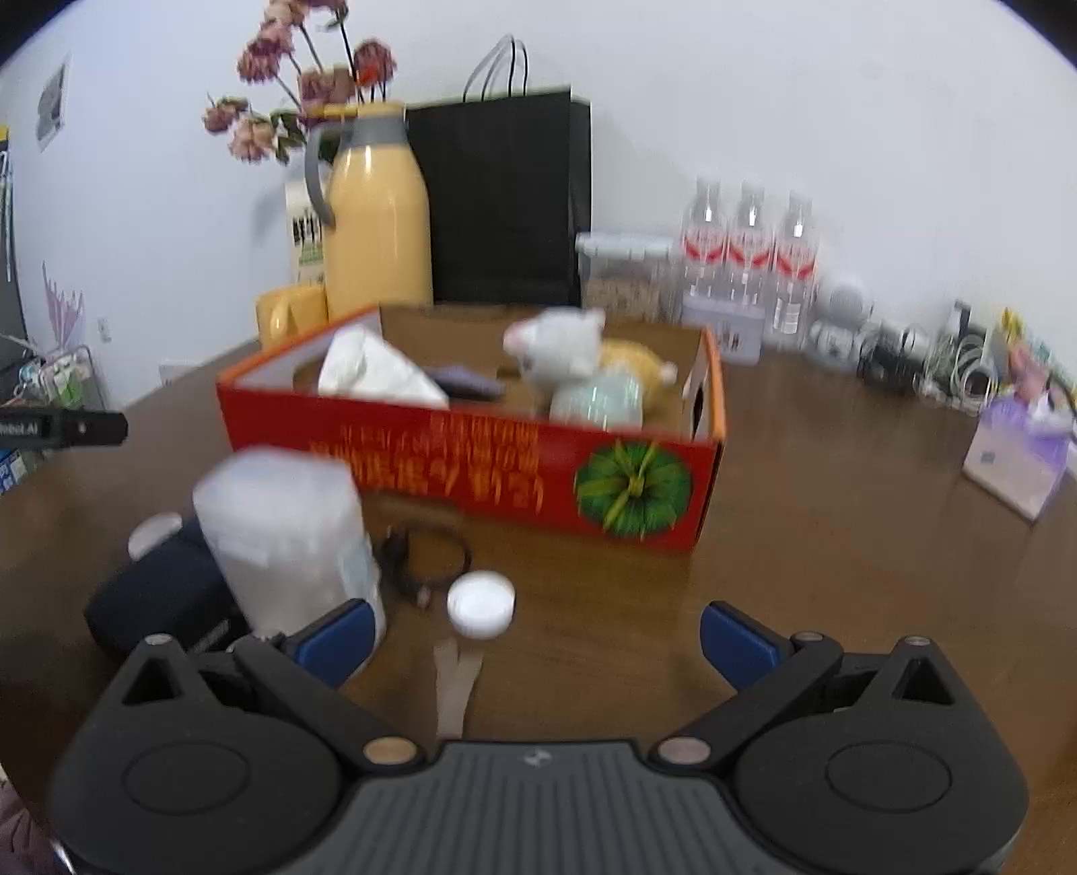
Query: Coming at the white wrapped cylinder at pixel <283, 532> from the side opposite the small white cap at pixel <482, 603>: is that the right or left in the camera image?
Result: left
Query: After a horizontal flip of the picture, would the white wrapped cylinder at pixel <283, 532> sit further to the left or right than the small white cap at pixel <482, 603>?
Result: right
